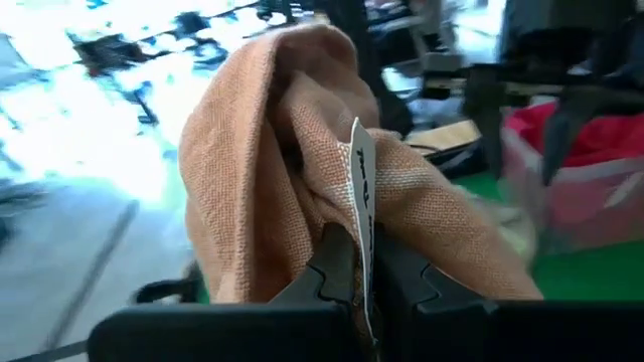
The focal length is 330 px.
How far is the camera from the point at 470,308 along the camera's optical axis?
4.0 cm

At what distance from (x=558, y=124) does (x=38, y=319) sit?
2.492 metres

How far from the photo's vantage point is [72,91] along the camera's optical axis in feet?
11.011

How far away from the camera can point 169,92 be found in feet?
11.539

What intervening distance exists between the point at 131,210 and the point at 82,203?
73.2 cm

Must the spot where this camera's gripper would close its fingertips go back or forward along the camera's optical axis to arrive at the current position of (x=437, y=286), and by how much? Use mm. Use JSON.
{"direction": "back", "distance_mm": 45}

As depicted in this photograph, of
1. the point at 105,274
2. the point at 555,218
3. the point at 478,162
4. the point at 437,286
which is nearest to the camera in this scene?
the point at 437,286

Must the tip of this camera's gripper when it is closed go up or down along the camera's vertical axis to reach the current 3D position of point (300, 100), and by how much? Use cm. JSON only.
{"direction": "up", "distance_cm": 4.7}

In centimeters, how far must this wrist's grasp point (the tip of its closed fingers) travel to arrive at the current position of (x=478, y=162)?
52.3

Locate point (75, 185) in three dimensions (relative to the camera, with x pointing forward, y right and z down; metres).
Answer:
(3.283, -2.535, 0.010)

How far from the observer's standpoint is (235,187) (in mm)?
97

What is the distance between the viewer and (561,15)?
0.719 feet

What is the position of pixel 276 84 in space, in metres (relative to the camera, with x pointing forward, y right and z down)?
(0.116, -0.017, -0.035)

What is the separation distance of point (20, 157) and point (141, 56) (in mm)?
1686

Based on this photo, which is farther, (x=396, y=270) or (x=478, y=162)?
(x=478, y=162)

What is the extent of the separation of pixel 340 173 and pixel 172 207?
8.575ft

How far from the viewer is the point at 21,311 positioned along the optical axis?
189.4 centimetres

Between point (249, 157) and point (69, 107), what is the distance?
14.182 ft

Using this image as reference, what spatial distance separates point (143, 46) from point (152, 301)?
143.40 inches

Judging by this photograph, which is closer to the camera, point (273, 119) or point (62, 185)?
point (273, 119)

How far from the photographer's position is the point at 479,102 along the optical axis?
27.4cm

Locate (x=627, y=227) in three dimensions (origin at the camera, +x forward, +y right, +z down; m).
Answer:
(0.381, 0.358, 0.051)

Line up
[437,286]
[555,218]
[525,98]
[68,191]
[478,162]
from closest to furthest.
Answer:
[437,286] < [525,98] < [555,218] < [478,162] < [68,191]

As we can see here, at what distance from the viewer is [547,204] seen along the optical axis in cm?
38.5

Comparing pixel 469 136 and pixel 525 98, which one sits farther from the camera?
pixel 469 136

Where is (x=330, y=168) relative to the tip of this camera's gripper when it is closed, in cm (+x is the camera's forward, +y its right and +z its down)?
(-1.3, -0.8, -2.4)

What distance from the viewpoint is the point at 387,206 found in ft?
0.336
